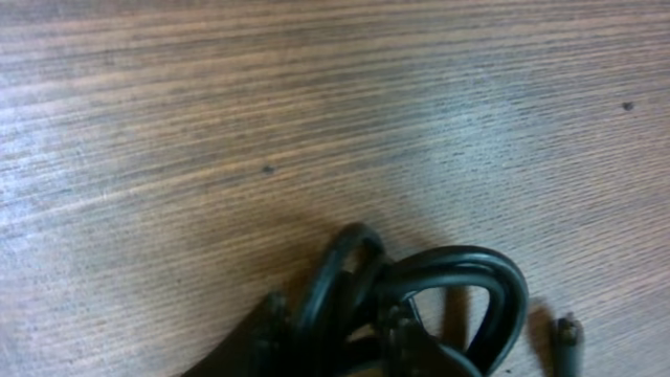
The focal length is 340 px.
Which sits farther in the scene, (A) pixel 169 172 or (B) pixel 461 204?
(B) pixel 461 204

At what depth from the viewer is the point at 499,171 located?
0.438 feet

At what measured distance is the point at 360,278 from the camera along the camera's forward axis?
107mm

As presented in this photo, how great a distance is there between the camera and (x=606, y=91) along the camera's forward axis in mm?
145

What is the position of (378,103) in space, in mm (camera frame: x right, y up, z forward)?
(14, 29, 112)

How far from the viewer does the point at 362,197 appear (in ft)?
0.382

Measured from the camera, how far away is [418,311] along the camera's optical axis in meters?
0.130

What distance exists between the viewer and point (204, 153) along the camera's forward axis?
0.098 m

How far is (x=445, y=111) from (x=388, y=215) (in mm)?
42

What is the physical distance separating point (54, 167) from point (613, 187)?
8.47 inches

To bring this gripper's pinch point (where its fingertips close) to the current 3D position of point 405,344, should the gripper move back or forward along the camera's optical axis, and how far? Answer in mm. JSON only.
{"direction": "back", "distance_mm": 29}

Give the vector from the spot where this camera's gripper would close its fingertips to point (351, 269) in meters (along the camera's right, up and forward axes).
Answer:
(0.006, 0.006, 0.023)

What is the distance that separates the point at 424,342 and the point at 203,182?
73 mm

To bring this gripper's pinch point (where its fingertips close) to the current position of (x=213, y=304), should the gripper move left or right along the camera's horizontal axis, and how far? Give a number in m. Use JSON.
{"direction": "left", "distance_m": 0.038}

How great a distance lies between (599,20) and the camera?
137 mm

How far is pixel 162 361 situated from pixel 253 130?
77 millimetres

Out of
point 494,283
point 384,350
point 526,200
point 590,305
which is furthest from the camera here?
point 590,305

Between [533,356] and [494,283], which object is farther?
[533,356]

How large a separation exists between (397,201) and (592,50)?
0.105 metres

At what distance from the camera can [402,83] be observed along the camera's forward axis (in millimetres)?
114

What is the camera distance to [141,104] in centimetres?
9.1

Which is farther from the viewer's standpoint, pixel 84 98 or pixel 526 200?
pixel 526 200

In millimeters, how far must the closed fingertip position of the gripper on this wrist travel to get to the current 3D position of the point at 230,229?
39

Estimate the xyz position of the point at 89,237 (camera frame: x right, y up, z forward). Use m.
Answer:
(-0.067, -0.013, 0.092)

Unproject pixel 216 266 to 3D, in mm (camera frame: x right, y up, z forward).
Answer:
(-37, -24, 104)

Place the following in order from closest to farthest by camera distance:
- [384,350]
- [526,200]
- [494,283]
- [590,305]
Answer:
[384,350], [494,283], [526,200], [590,305]

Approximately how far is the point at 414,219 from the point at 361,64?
0.057 metres
